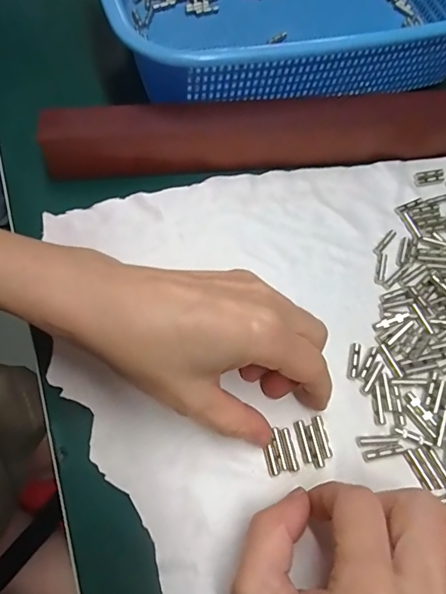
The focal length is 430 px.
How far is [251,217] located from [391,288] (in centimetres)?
9.7

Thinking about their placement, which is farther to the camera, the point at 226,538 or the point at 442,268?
the point at 442,268

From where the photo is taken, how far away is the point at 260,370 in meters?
0.235

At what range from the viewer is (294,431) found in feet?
0.755

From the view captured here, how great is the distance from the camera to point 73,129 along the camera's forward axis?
0.251 metres

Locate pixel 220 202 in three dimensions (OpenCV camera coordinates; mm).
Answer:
(-2, -63, 283)

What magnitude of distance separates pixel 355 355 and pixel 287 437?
6.0 cm

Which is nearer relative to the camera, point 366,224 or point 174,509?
point 174,509

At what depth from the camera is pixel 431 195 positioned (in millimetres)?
297

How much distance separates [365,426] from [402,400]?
25mm

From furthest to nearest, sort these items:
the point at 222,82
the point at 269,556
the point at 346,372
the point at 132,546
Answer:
the point at 222,82
the point at 346,372
the point at 132,546
the point at 269,556

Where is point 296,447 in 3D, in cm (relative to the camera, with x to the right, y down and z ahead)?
(3.7, 7.6, 22.7)

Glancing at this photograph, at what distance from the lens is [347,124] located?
29.6cm

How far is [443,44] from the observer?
0.944 ft

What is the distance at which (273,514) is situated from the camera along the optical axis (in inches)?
7.68

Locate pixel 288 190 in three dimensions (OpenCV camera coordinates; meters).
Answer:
(0.045, -0.074, 0.293)

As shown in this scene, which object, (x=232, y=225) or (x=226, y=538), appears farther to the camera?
(x=232, y=225)

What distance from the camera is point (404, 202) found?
0.961ft

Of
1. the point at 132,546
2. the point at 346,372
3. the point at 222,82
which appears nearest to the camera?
the point at 132,546

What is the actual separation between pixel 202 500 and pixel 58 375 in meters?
0.098

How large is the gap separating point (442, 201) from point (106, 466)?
266 millimetres

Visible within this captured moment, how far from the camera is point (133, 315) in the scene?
0.177m

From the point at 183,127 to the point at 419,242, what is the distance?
16.7 cm
